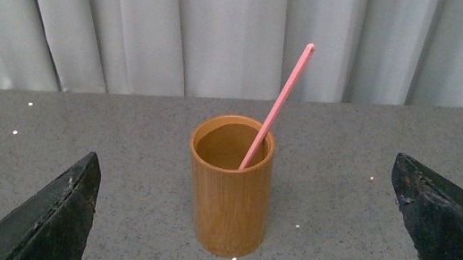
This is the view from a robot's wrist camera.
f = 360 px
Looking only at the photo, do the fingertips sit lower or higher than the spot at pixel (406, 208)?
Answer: In the photo, the fingertips appear higher than the spot at pixel (406, 208).
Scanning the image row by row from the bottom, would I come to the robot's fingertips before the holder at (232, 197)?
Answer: No.
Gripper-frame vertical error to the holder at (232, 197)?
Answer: It's 18.7 centimeters down in the gripper's frame.
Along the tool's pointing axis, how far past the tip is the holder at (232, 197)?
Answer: 15.5 centimeters or so.
